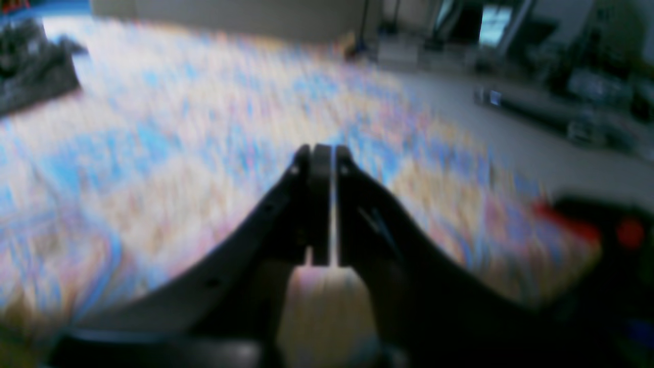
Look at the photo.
the point at column 240, row 16 range from camera:
754 millimeters
the point at column 141, row 106 range from camera:
373 millimeters
the point at column 536, row 77 range from camera:
946 millimeters
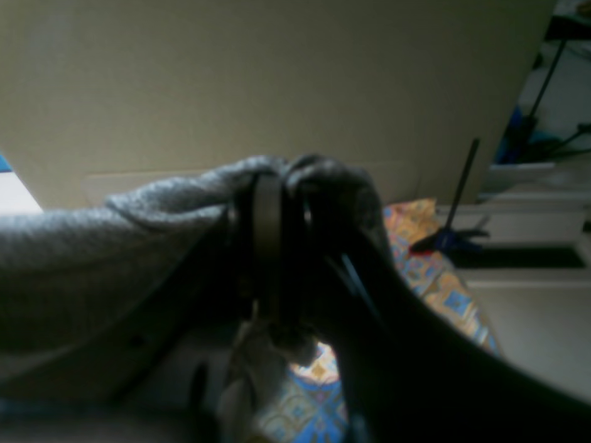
the point at column 292, row 390 range from camera:
389 millimeters
the point at column 317, row 19 range from camera:
373 millimeters
the point at column 272, row 74 range from camera:
415 millimeters
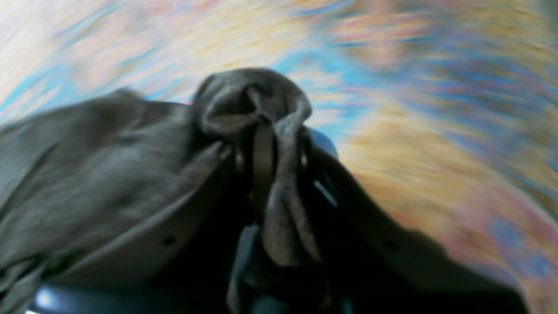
the point at column 425, row 140 range from camera:
163 millimeters
the point at column 239, row 64 range from camera:
201 millimeters
the point at column 523, row 210 range from camera:
144 millimeters
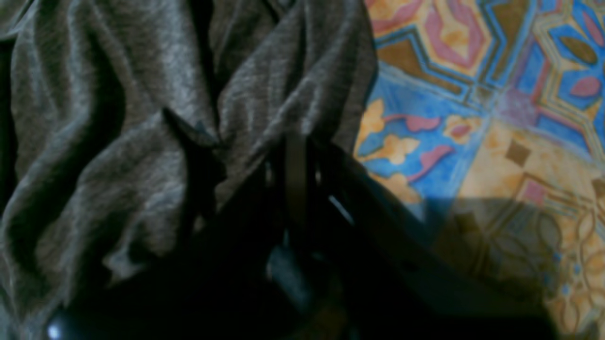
the point at column 523, row 24 range from camera:
105 millimeters
the point at column 594, row 291 range from camera:
89 millimeters
the point at column 529, row 253 range from camera:
96 millimeters
